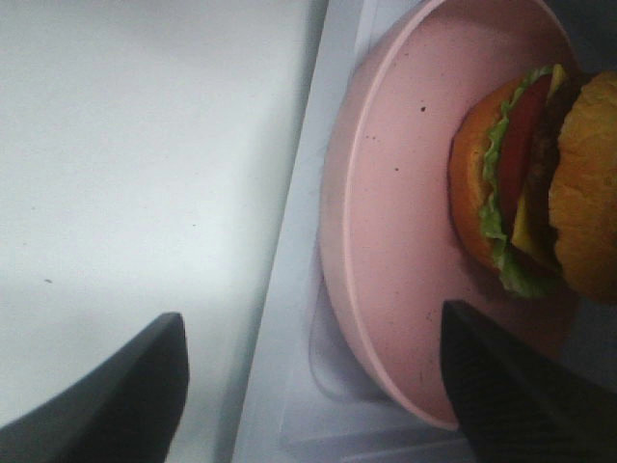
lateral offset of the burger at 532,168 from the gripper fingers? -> Right 4.0in
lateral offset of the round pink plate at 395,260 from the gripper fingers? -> Right 1.8in
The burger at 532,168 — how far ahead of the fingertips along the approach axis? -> 4.2in
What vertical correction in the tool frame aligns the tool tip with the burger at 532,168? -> Up 0.6in
